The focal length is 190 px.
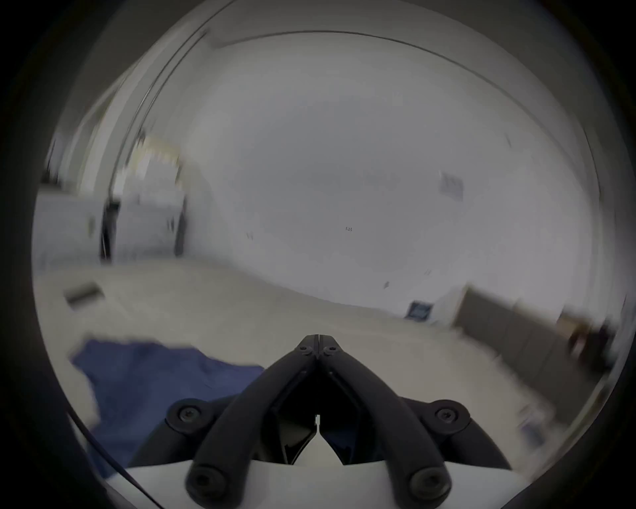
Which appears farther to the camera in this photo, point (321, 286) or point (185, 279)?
point (321, 286)

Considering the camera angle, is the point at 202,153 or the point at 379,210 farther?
the point at 202,153

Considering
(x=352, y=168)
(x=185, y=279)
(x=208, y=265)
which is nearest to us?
(x=185, y=279)

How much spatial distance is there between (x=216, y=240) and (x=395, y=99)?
175.9 centimetres

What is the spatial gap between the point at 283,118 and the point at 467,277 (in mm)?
1833

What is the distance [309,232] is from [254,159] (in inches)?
26.82

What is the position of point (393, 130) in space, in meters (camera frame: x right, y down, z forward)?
(0.532, -0.893, 1.081)

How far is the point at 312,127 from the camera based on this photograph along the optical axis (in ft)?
3.735

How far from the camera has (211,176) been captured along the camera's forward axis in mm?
1241

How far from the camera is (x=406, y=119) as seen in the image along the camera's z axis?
105.8 centimetres

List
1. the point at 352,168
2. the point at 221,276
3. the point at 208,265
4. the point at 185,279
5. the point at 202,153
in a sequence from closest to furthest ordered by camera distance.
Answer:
1. the point at 185,279
2. the point at 221,276
3. the point at 208,265
4. the point at 352,168
5. the point at 202,153

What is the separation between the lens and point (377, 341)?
736mm

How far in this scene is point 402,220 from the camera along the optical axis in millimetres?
1137

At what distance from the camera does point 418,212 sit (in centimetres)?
112.1

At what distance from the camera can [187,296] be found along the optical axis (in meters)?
0.558

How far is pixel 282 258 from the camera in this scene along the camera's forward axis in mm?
1226

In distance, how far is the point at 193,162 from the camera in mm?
1248

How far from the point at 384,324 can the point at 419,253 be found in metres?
0.532

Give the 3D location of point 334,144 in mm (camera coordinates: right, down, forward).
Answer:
(110, -750, 1136)

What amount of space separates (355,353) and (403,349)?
272mm

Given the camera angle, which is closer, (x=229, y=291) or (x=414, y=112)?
(x=229, y=291)

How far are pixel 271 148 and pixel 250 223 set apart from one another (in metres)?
0.568

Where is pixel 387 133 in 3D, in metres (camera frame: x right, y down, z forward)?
(0.488, -0.862, 1.088)
